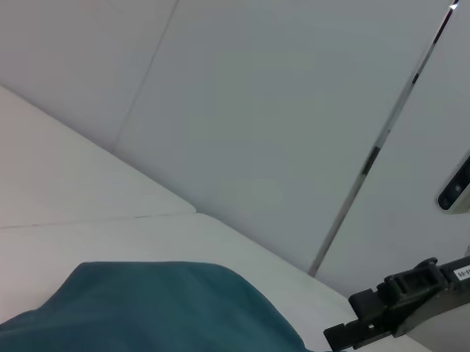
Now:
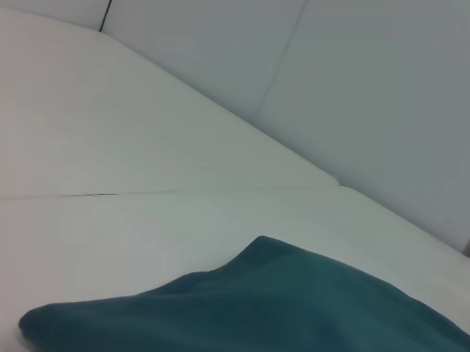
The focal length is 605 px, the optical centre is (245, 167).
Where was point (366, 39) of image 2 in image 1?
[220, 72]
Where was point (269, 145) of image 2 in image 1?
[127, 173]
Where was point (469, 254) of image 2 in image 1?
[313, 273]
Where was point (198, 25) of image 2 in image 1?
[55, 51]
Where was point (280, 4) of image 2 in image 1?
[137, 35]
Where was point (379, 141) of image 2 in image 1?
[233, 169]
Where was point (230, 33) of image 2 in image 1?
[88, 61]
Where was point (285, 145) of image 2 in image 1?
[144, 173]
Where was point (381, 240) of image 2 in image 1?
[231, 264]
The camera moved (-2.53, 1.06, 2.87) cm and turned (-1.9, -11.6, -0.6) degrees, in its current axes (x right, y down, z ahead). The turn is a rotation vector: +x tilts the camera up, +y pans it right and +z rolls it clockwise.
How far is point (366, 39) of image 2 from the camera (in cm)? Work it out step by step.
Same point in image 1: (220, 72)
Lens distortion: small
With the camera's turn undone = (220, 72) rotated by (1.9, 11.6, 0.6) degrees = (345, 50)
Parallax in x = 345 - 366 = -21 px
Pixels from centre = 345 - 245 = 100 px
Depth = (focal length · move right - pixels from centre · move ahead) / parallax = (605 · (-2.53) - 100 · 2.87) / (-21) = (-1530.65 - 287) / (-21) = -1817.65 / (-21) = 86.6 cm
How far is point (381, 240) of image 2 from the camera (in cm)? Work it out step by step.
Same point in image 1: (231, 264)
Lens distortion: small
With the camera's turn undone = (231, 264) rotated by (1.9, 11.6, 0.6) degrees = (354, 245)
Parallax in x = 354 - 381 = -27 px
Pixels from centre = 354 - 245 = 109 px
Depth = (focal length · move right - pixels from centre · move ahead) / parallax = (605 · (-2.53) - 109 · 2.87) / (-27) = (-1530.65 - 312.83) / (-27) = -1843.48 / (-27) = 68.3 cm
